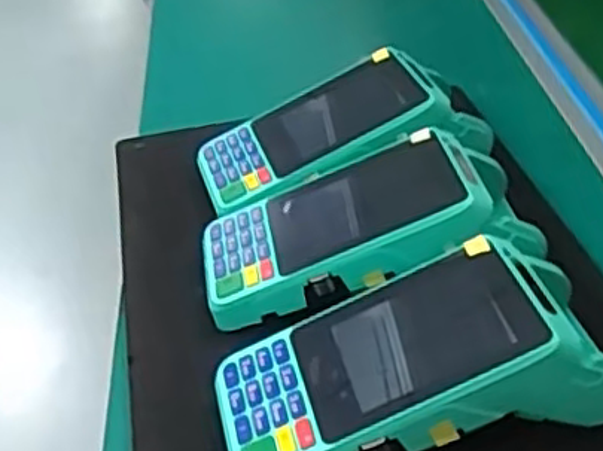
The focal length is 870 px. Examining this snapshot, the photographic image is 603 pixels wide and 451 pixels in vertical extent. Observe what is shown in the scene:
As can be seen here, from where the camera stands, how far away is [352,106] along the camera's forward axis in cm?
55.5

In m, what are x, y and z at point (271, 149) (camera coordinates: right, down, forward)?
(-0.019, -0.049, 0.561)

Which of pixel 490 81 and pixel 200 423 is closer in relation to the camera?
pixel 200 423

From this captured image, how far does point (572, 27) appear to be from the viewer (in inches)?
33.69

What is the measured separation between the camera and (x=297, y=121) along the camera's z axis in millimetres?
561

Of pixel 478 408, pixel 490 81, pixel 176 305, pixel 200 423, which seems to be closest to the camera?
pixel 478 408

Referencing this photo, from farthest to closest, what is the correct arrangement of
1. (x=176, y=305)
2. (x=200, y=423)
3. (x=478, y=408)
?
(x=176, y=305) > (x=200, y=423) > (x=478, y=408)

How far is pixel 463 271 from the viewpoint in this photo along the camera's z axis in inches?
15.83

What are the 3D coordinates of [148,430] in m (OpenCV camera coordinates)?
(-0.072, 0.096, 0.409)

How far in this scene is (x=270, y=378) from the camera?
393mm

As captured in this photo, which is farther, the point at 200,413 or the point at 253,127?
the point at 253,127

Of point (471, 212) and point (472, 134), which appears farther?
point (472, 134)

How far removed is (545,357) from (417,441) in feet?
0.203

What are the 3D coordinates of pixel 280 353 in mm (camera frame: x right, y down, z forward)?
(-10, 58, 402)

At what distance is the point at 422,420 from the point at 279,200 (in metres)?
0.176

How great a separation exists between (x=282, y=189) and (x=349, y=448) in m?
0.188

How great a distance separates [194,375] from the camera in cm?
43.3

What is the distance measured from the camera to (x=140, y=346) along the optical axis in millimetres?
455

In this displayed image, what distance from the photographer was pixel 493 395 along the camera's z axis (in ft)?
1.169

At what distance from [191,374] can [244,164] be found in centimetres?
15.9

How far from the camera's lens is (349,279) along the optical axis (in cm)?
44.2

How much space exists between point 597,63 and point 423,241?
0.510 metres

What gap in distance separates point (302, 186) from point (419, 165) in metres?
0.066
